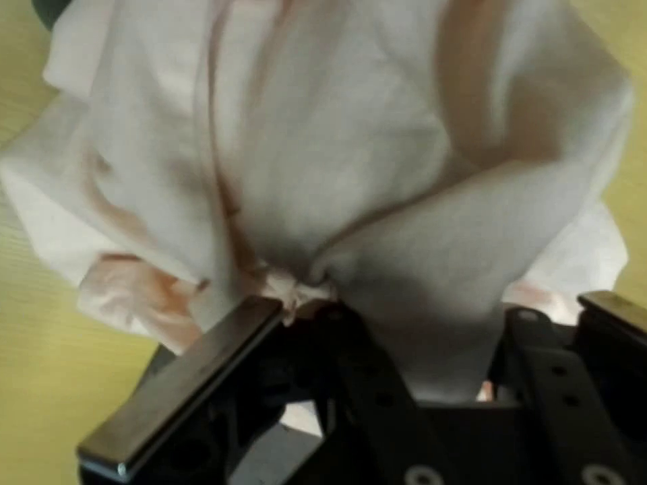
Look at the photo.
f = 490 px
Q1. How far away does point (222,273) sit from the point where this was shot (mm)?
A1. 138 mm

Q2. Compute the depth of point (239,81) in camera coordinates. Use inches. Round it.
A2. 5 in

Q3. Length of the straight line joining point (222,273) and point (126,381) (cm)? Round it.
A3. 24 cm

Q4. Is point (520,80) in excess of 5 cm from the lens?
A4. yes

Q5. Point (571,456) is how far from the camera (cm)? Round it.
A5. 7 cm

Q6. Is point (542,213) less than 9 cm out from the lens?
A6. no

